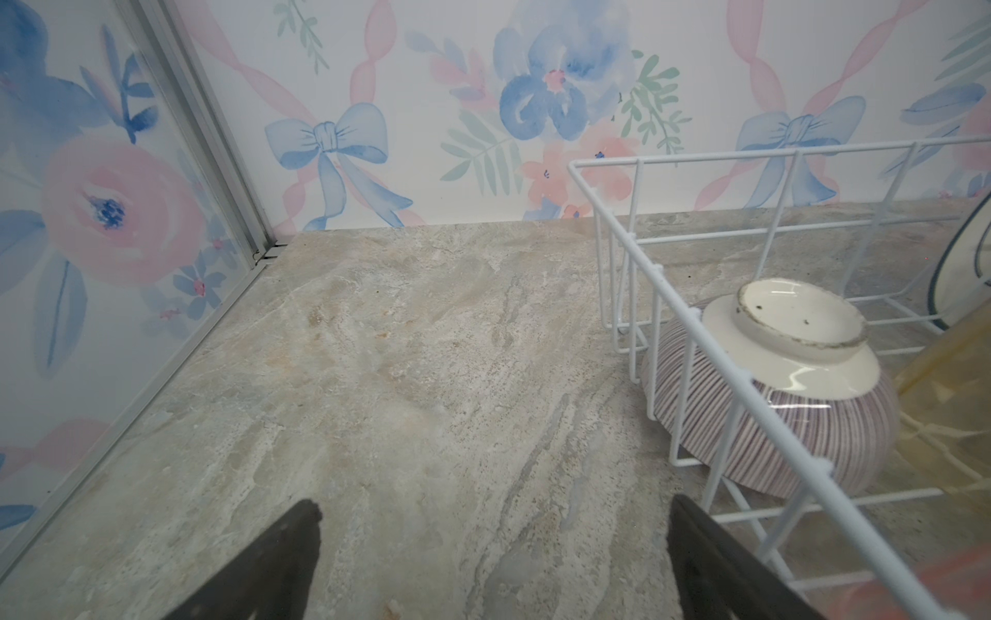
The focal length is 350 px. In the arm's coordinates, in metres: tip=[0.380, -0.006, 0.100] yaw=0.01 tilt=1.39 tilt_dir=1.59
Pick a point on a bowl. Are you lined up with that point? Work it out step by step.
Bowl: pixel (814, 376)
Spot straight below the gripper: below the picture
Error right in the picture ≈ 0.137 m
Error up in the picture ≈ 0.055 m
Picture right, in the arm's axes = (cos(yaw), sin(yaw)) = (cos(0.01), sin(0.01)) = (1.000, 0.010)
Picture up, in the arm's axes = (-sin(yaw), cos(yaw)) = (-0.010, 1.000)
Move = error right × picture right + error up × picture up = 0.137 × (1.000, 0.010) + 0.055 × (-0.010, 1.000) = (0.136, 0.056) m
New position = tip + move = (0.380, -0.006) + (0.136, 0.056) = (0.516, 0.050) m
Distance to move = √(0.136² + 0.056²) = 0.147 m
Lined up (within 0.02 m)? 0.147 ≥ 0.02, so no
